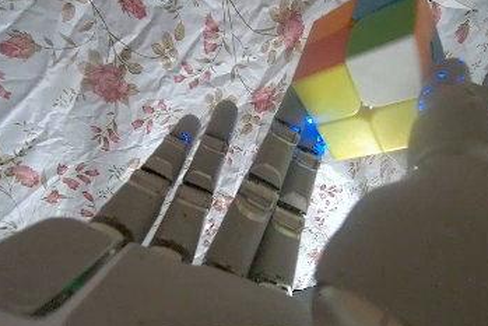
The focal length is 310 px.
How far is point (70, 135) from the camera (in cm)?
51.6
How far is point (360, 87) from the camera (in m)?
0.124
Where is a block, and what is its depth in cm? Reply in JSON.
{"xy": [347, 133], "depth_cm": 14.0}
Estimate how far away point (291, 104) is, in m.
0.147
